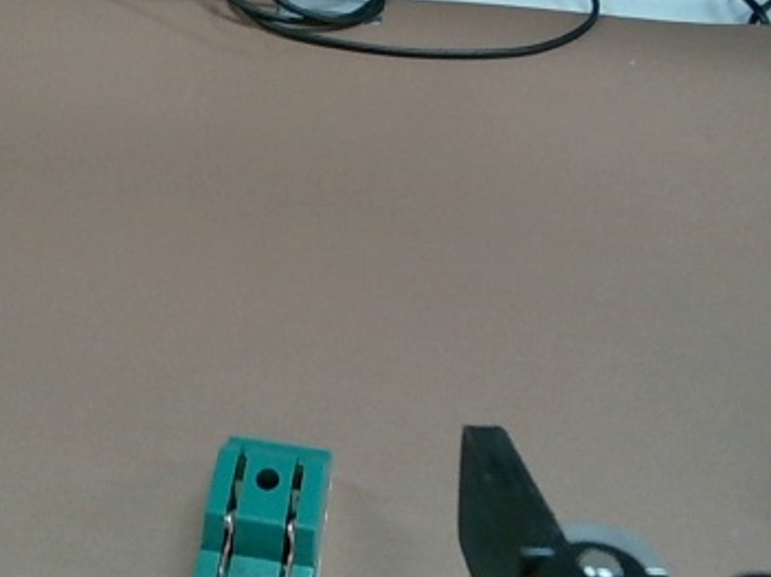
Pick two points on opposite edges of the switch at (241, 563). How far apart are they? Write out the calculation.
Physical size: about 4.3 cm
Opposite edges: (198, 556), (318, 576)
Apparent size = sqrt((318 - 198)^2 + (576 - 556)^2) = 122 px
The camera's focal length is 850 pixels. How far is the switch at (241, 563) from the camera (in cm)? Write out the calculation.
Depth = focal length * physical size / apparent size = 850 * 4.3 / 122 = 30.0 cm
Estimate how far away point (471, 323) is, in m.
0.423
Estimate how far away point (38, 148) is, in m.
0.523
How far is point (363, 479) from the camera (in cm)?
36.0
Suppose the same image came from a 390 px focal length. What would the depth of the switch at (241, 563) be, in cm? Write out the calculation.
Depth = focal length * physical size / apparent size = 390 * 4.3 / 122 = 13.7 cm
